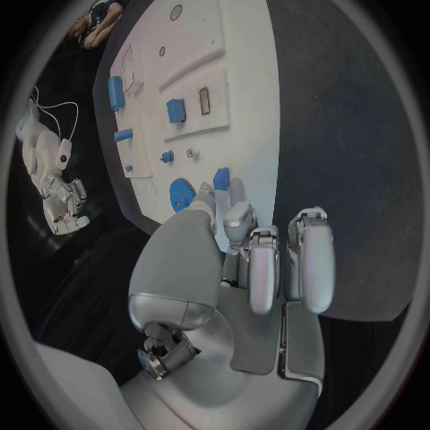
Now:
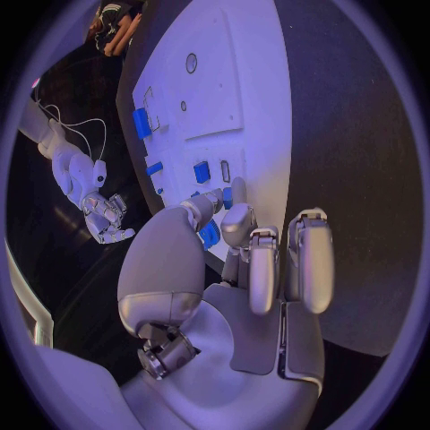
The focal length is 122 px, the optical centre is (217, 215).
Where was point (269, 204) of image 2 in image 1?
[259, 129]
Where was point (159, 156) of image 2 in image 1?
[130, 122]
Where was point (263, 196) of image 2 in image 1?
[251, 120]
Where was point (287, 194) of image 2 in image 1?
[279, 110]
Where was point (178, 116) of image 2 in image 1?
[155, 65]
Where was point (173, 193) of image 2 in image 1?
[143, 165]
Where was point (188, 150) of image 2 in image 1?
[162, 97]
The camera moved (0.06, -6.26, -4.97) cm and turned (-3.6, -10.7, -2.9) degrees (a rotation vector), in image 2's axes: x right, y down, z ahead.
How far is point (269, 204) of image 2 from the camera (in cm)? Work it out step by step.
Same point in image 1: (259, 129)
Lens distortion: too large to triangulate
Depth ≈ 14.3 cm
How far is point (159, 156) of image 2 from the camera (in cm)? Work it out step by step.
Same point in image 1: (130, 122)
Lens distortion: too large to triangulate
Depth ≈ 25.5 cm
